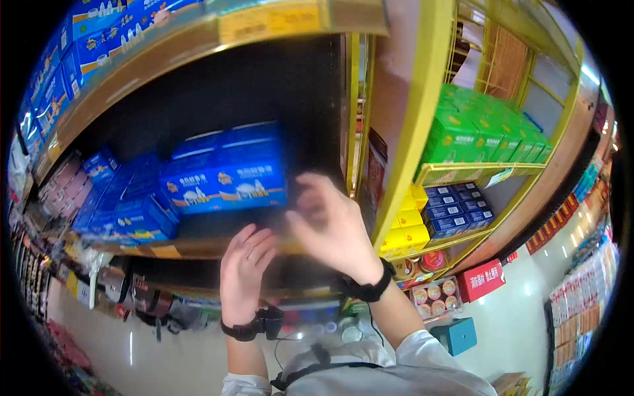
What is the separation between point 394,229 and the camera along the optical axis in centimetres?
45.0

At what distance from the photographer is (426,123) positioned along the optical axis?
0.600 ft

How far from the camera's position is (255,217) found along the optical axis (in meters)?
0.42

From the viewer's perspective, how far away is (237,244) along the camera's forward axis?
0.31 metres

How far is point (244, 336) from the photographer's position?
0.26 metres

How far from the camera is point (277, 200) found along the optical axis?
1.302 ft

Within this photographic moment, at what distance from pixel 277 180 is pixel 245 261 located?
152 mm

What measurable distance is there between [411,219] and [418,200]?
73 mm

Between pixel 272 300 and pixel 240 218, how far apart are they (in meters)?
0.66

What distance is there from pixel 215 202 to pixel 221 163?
97mm

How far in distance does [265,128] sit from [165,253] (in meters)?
0.37

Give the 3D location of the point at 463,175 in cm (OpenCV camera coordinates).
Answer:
(23.3, -3.6, 26.0)

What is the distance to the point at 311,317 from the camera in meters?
1.07

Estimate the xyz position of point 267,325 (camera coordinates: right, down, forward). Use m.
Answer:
(-0.083, 0.211, 0.282)

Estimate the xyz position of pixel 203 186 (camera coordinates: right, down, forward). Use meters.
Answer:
(-0.222, -0.024, 0.352)

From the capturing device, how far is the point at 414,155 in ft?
0.71

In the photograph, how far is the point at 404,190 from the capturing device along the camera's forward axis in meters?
0.26

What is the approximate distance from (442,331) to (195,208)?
61.94 inches
